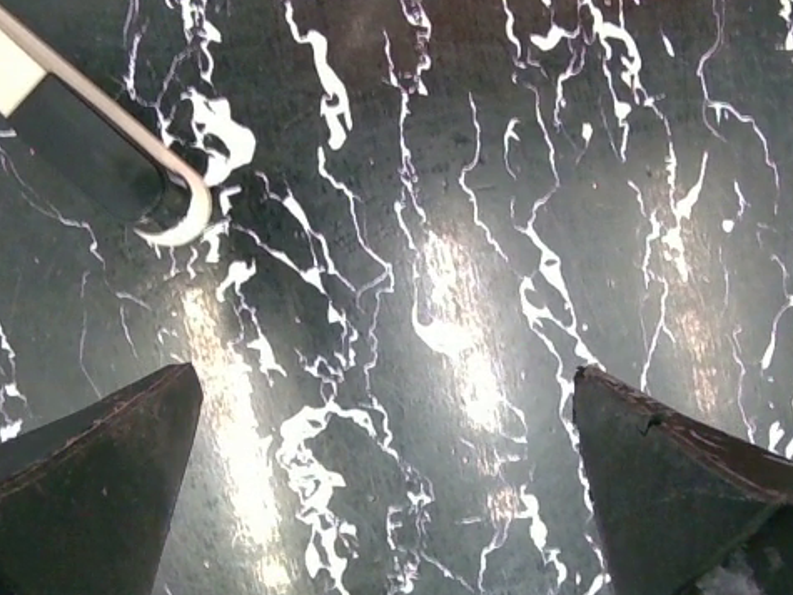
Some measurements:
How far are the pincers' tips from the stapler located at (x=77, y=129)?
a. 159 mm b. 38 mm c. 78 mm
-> a
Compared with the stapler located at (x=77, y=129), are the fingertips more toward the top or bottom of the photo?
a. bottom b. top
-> a
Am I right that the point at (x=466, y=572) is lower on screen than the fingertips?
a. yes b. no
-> a
